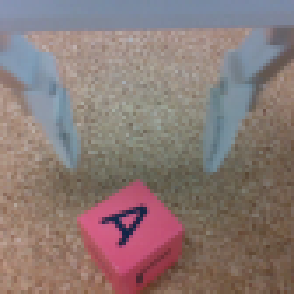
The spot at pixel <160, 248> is 0.032 m above the tabletop.
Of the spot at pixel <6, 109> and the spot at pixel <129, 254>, the spot at pixel <129, 254> is higher.
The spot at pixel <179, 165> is 0.000 m above the tabletop.
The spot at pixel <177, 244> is 0.023 m above the tabletop.
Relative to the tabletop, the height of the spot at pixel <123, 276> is 0.032 m.
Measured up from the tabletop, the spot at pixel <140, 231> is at 0.035 m.
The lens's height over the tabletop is 0.183 m.
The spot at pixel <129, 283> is 0.020 m above the tabletop.
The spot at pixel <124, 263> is 0.034 m above the tabletop.
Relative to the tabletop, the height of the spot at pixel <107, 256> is 0.034 m.
